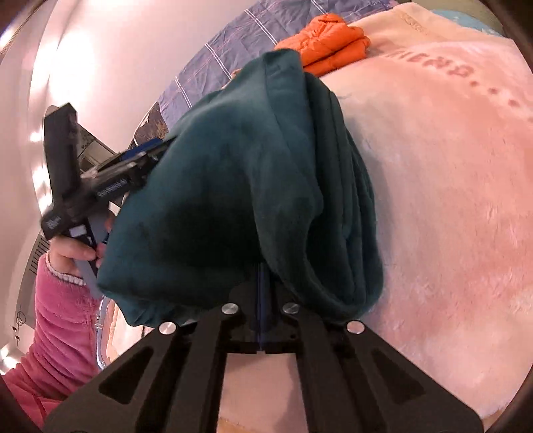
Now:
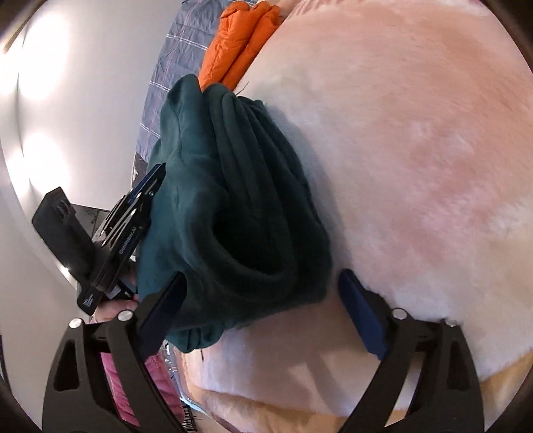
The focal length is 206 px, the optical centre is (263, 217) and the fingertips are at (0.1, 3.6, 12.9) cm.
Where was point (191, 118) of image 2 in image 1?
[294, 88]
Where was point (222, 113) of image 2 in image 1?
[331, 107]
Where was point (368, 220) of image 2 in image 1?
[421, 268]
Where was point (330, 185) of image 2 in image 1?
[394, 223]
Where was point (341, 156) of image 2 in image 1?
[413, 203]
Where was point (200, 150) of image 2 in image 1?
[304, 127]
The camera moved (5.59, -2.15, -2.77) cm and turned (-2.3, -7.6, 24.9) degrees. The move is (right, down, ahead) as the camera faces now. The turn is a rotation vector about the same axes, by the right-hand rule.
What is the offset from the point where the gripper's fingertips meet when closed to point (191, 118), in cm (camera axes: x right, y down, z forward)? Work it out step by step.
Same point in image 1: (294, 88)
Lens distortion: too large to triangulate
Depth: about 14.0 cm
Right of the camera: about -5.7 cm
Down from the camera: about -7.7 cm
Offset = (right, down, depth) - fingertips = (-5.7, -7.7, 14.0) - (0.1, 3.6, 12.9) = (-5.8, -11.3, 1.1) cm
Between the fingers? no
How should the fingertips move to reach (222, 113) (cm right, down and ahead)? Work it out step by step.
Same point in image 1: (331, 107)
Lens distortion: too large to triangulate
Depth: about 14.2 cm
Right of the camera: about -3.2 cm
Down from the camera: about -8.0 cm
Offset = (right, down, depth) - fingertips = (-3.2, -8.0, 14.2) - (0.1, 3.6, 12.9) = (-3.3, -11.6, 1.3) cm
Between the fingers? no
